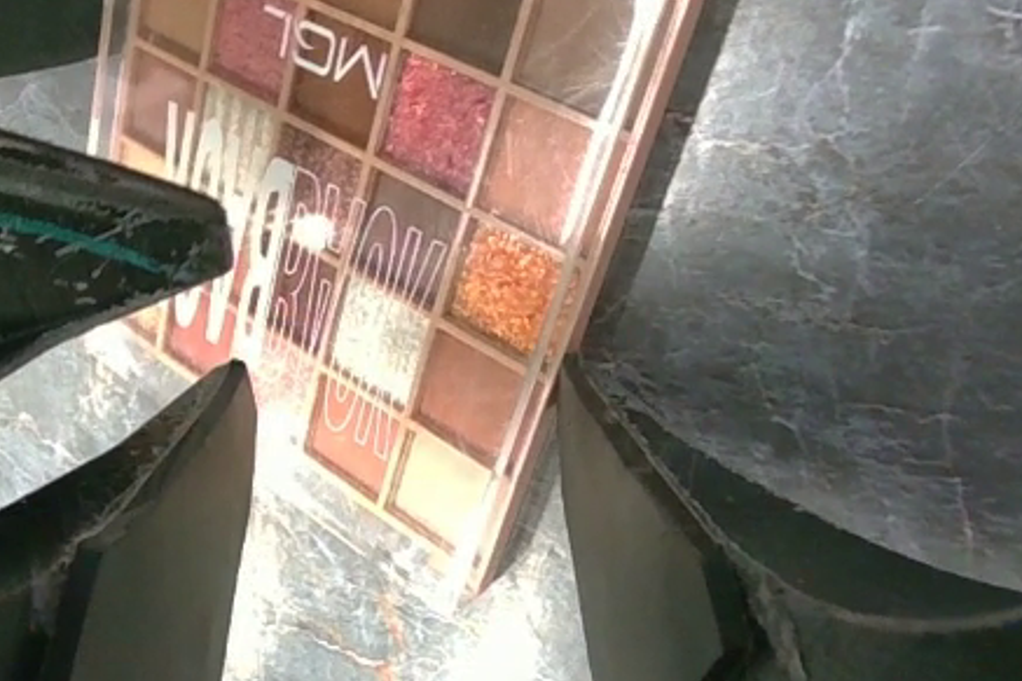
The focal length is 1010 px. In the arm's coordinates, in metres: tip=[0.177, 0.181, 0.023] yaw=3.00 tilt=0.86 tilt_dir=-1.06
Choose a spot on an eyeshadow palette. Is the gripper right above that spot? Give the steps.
Eyeshadow palette: at (389, 59)
Spot straight below the gripper: (454, 362)
Gap right in the image ≈ -0.012 m
Gap up in the image ≈ 0.047 m
Image right, in the arm's axes = (cos(yaw), sin(yaw)) = (cos(3.00), sin(3.00)) = (-0.990, 0.141)
Image up, in the arm's axes = (-sin(yaw), cos(yaw)) = (-0.141, -0.990)
Move = gap right · image right + gap up · image up = -0.012 · (-0.990, 0.141) + 0.047 · (-0.141, -0.990) = (0.005, -0.048) m
Goal = tip + move = (0.177, 0.181) + (0.005, -0.048) = (0.182, 0.133) m
Length of the move = √(0.005² + (-0.048)²) = 0.048 m
Lined up (within 0.02 m)? 0.048 ≥ 0.02, so no
